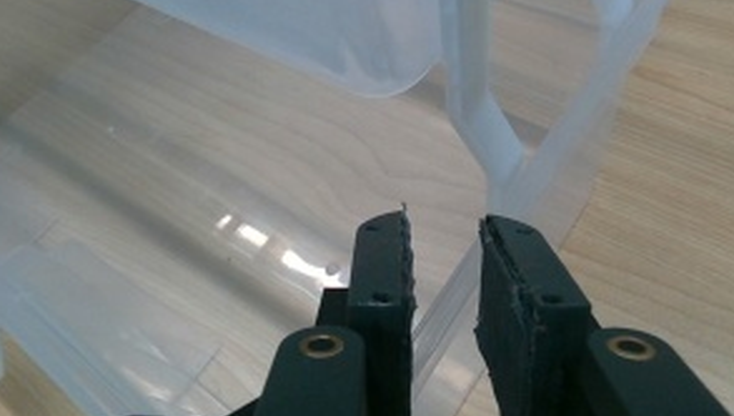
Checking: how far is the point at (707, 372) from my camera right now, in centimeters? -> Around 17.8cm
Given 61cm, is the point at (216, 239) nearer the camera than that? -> Yes
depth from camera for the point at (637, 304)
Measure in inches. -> Around 7.7in
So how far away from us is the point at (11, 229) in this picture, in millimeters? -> Around 282mm
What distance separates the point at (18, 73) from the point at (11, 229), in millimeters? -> Around 127mm
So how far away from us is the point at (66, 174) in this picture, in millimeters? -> Around 296mm
